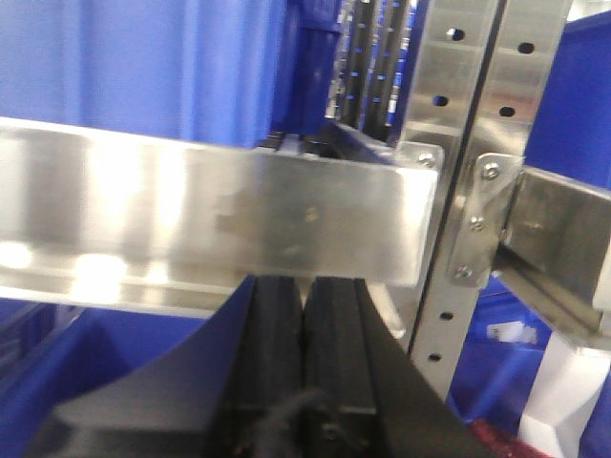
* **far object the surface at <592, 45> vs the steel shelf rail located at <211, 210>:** surface at <592, 45>
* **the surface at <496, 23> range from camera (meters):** 0.341
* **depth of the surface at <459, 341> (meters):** 0.447
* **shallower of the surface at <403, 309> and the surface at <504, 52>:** surface at <504, 52>
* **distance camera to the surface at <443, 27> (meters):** 0.342
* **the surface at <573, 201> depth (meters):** 0.314
